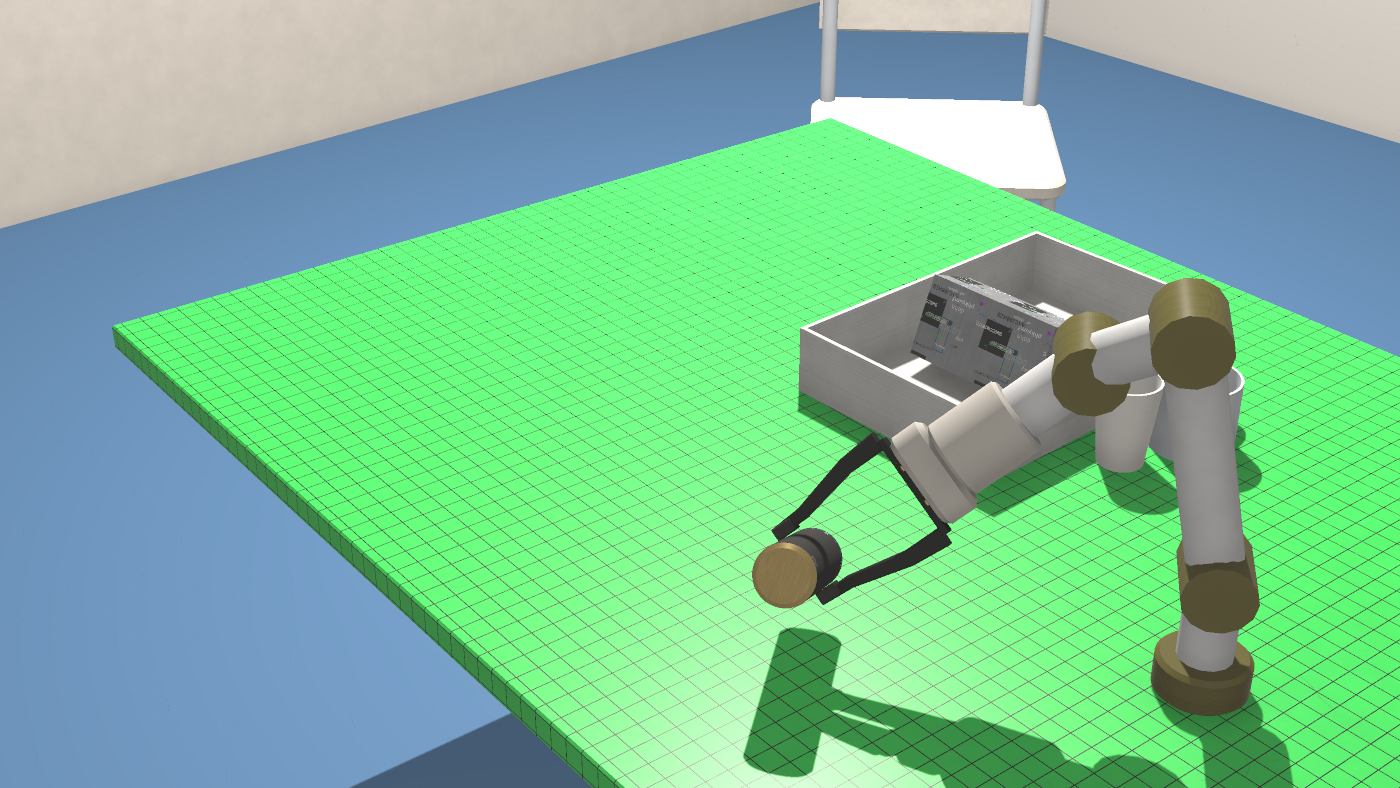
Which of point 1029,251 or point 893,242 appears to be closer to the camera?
point 1029,251

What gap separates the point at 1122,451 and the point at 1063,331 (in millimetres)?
361

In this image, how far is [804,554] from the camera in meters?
1.48

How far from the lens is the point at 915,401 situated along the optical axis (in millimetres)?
1839

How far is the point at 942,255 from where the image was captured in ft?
7.47

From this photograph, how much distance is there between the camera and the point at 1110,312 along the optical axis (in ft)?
6.91

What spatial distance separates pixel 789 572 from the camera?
147.6 cm

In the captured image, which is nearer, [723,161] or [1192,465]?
[1192,465]

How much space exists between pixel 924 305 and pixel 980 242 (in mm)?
285

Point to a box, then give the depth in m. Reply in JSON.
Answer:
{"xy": [982, 332], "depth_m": 1.929}

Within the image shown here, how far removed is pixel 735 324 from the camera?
2.11 metres

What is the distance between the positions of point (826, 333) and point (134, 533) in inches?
60.41

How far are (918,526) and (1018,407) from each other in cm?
29.7

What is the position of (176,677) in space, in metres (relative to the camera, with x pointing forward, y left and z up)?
(2.698, 0.764, -0.414)

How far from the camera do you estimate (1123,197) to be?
4.26m

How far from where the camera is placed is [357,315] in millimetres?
2135

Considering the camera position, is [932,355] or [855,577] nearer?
[855,577]

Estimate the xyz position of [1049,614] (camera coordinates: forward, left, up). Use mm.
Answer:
(1620, -306, -193)

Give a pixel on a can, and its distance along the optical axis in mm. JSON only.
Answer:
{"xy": [796, 567], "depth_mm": 1475}
